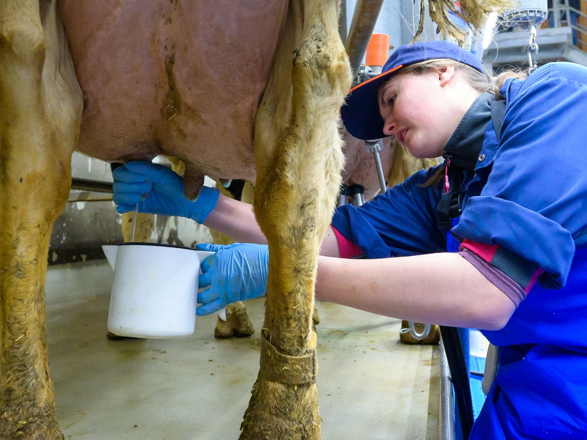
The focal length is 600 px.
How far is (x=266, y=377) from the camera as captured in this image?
1214mm

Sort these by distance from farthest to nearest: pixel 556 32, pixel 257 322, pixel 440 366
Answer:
pixel 556 32, pixel 257 322, pixel 440 366

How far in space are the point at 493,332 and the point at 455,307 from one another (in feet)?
1.05

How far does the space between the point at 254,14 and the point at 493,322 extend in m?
0.79

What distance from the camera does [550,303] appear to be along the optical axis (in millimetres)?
1261

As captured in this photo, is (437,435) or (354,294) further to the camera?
(437,435)

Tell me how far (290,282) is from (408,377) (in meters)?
1.50

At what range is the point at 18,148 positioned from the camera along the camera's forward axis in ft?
3.58

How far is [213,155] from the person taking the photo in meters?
1.53

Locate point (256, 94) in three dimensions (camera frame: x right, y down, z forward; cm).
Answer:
(-9, -29, 139)

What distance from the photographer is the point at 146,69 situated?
1284 mm

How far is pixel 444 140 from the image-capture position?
1.56 m

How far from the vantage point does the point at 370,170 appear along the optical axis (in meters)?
3.90

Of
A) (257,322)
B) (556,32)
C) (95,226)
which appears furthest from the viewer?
(556,32)

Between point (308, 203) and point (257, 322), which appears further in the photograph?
point (257, 322)

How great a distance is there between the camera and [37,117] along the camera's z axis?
1.11 meters

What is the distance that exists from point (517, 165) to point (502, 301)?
0.84 ft

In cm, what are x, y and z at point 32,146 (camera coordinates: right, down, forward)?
(-50, -14, 110)

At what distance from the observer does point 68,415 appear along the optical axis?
1.81 meters

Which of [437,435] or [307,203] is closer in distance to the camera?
[307,203]

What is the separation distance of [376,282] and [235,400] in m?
1.02

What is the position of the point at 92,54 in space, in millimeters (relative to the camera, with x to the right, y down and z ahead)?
(-434, -359, 1250)

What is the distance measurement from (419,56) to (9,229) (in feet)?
3.49
